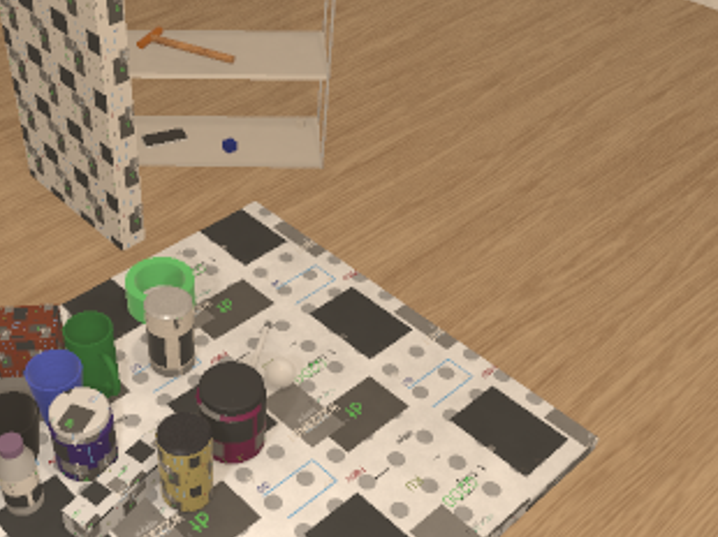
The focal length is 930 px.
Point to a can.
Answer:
(186, 461)

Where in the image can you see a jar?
(232, 410)

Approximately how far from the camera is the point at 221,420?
3.691ft

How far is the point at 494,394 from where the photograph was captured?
1.324 metres

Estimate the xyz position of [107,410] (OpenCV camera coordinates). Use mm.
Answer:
(-309, 175, 1106)

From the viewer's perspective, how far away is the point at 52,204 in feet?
8.930

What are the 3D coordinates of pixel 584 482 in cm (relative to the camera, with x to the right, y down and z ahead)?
(49.5, 48.0, 213.9)

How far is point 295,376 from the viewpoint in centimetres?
128.6

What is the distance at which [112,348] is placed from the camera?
121.0 centimetres

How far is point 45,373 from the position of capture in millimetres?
1195

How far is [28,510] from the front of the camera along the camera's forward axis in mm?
1093

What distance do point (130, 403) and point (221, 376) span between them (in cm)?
17.5

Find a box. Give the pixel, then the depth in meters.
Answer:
(12, 339), 1.214 meters

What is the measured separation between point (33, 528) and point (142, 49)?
1996mm

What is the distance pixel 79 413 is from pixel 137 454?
93 millimetres

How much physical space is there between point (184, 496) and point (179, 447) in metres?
0.085

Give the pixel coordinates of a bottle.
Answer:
(17,475)

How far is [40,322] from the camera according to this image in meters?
1.242
